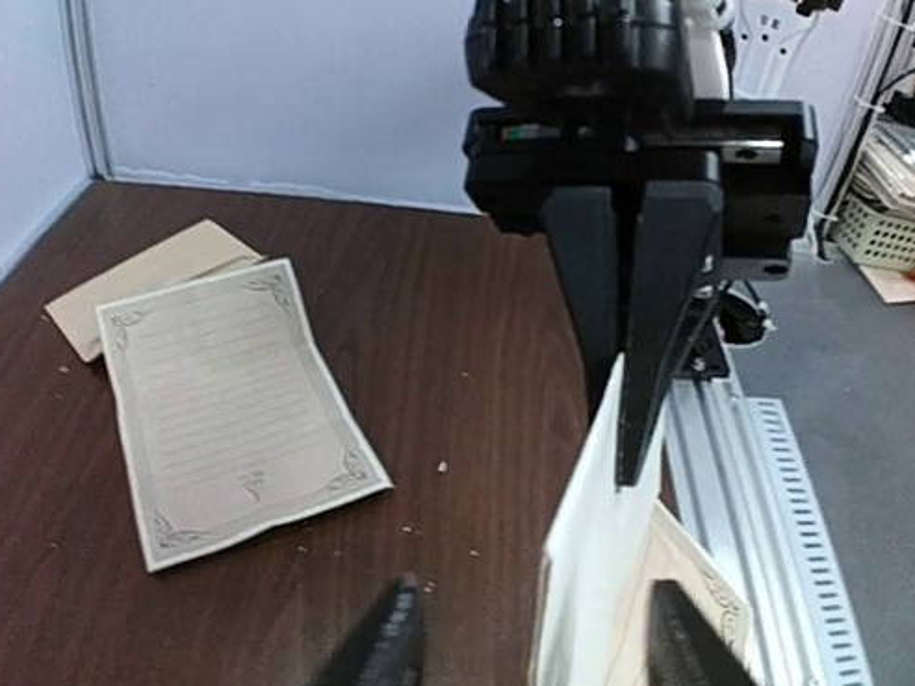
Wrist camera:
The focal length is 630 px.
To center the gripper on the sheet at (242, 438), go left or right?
left

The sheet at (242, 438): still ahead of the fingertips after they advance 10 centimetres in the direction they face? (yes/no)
Yes.

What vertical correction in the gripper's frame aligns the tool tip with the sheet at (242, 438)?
Down by 20.1 centimetres.

